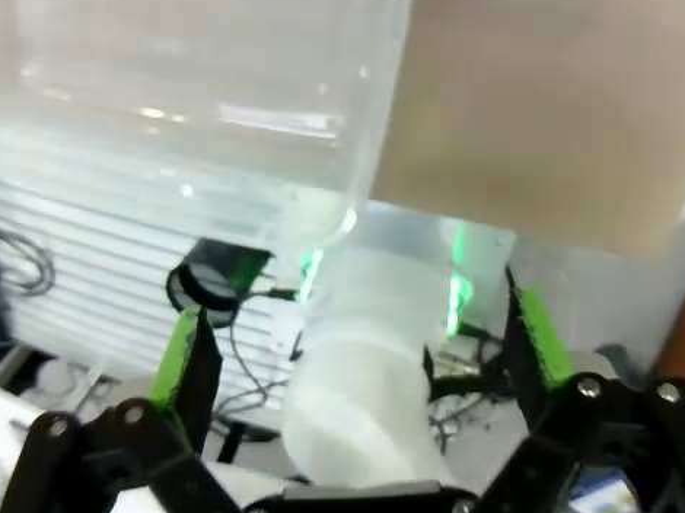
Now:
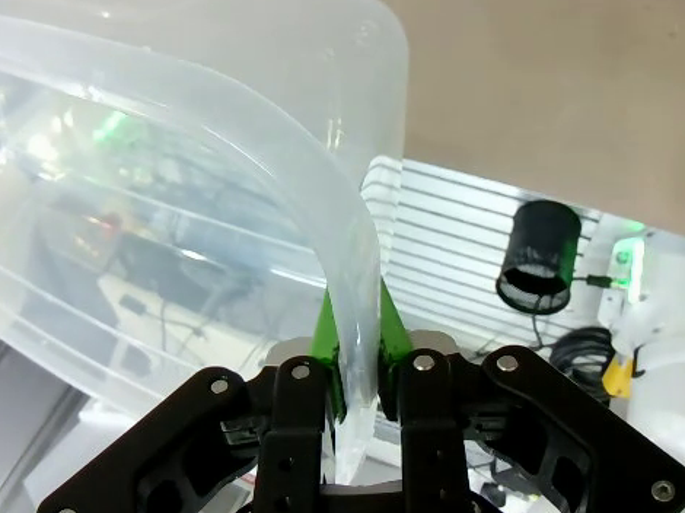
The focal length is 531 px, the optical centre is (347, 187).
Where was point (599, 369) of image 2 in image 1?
hidden
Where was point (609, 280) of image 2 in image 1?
[293, 292]
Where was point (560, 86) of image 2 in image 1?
[135, 34]
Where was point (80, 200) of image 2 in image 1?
out of view
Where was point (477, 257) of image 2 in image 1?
hidden
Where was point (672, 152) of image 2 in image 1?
[244, 83]
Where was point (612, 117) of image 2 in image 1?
[182, 56]
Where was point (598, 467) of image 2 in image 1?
on the gripper
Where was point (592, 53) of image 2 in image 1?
out of view
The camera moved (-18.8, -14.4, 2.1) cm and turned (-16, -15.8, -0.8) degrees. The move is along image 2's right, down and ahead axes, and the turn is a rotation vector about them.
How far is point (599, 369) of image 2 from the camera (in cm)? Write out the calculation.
In image 1: hidden, so can't triangulate
Depth ≈ 66.7 cm
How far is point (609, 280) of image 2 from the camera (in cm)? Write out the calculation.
In image 1: (293, 292)
Lens distortion: too large to triangulate
Depth ≈ 52.3 cm
